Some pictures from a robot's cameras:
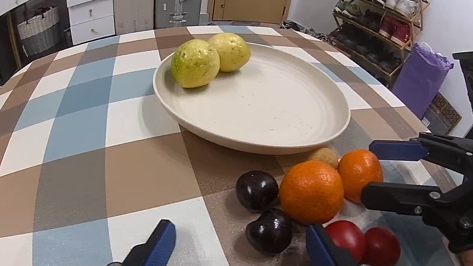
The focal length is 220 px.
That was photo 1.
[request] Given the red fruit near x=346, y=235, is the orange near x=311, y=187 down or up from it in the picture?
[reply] Up.
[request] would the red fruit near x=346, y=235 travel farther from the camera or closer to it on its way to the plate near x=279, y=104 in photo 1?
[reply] Farther.
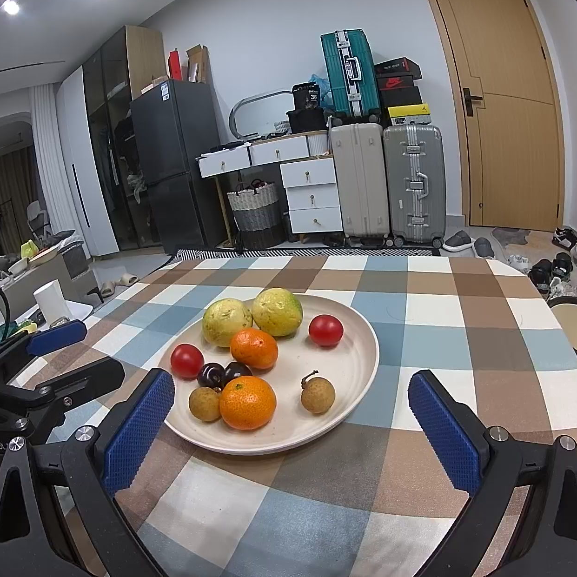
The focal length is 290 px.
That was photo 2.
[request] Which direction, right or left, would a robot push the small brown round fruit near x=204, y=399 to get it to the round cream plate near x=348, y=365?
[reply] Right.
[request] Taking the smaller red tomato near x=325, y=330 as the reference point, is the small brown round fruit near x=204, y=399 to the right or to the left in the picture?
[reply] Left.
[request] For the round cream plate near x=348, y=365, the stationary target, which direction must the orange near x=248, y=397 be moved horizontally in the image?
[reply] Right.
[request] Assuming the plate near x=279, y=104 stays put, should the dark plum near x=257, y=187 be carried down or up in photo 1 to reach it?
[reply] Up.
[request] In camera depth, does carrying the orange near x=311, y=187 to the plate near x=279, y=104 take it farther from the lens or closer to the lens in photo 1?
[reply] Farther.
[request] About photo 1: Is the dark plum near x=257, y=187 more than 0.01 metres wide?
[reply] Yes.
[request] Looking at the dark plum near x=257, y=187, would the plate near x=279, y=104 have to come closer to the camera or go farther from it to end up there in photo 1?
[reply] Closer.
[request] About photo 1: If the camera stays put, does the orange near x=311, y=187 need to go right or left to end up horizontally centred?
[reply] Left.
